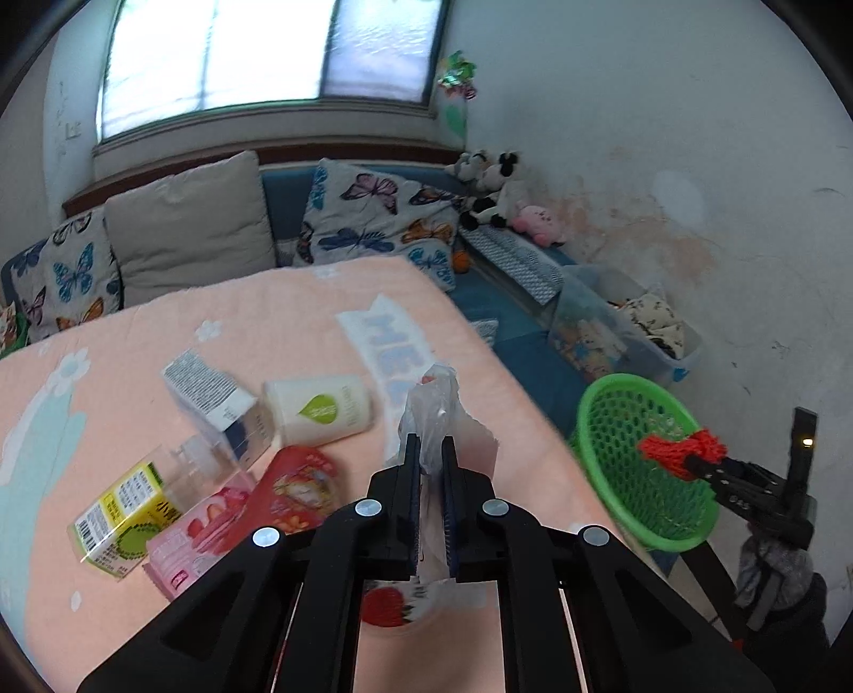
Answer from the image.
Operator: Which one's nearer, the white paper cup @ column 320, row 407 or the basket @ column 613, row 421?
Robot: The white paper cup.
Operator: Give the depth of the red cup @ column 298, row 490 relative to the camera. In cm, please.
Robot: About 18.6 centimetres.
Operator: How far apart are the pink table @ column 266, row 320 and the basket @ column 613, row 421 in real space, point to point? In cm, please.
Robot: About 54.7 centimetres.
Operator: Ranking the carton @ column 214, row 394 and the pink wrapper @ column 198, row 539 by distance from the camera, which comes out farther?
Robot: The carton.
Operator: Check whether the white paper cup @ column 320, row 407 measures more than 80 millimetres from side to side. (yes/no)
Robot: No.
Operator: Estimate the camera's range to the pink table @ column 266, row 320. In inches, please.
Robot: About 15.8 inches.
